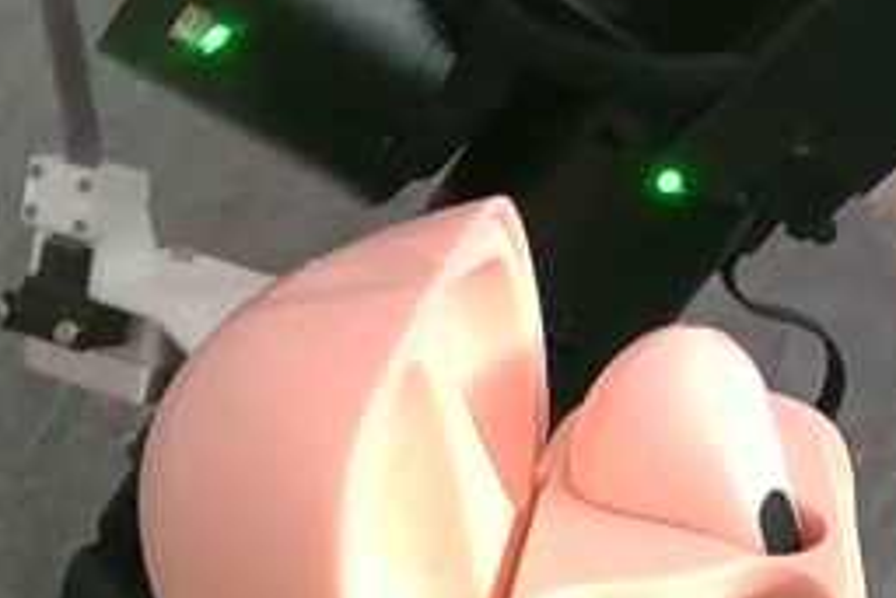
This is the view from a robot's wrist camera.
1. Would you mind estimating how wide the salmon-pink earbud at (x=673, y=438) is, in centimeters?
About 1.3 centimeters.
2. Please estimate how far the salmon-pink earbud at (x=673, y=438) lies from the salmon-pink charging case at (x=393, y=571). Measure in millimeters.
About 21 millimeters.
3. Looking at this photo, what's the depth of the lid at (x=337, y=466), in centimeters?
About 6.1 centimeters.
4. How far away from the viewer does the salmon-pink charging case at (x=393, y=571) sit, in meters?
About 0.069 meters.
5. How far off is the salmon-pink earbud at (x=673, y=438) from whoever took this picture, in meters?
About 0.083 meters.
